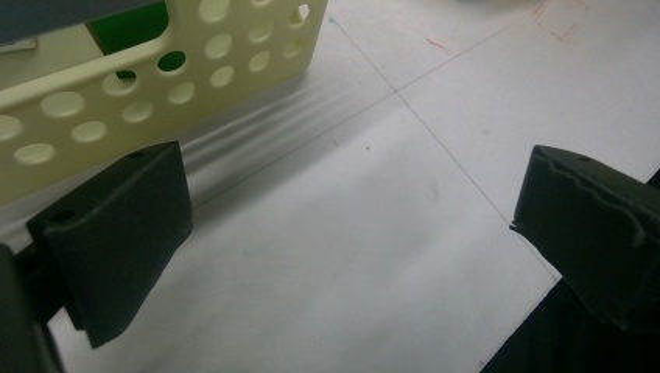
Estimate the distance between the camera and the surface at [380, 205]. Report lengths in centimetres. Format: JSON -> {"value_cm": 13.7}
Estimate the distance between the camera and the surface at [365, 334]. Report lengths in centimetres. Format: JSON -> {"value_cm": 11.8}
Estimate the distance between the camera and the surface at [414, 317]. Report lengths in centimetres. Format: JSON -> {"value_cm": 12.3}
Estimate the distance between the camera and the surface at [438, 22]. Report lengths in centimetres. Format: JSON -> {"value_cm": 18.4}
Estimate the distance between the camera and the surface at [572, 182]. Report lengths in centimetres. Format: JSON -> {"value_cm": 6.8}
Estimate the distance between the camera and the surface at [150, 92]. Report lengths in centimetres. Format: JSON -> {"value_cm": 10.5}
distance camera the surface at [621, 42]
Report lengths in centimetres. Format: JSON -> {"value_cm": 20.8}
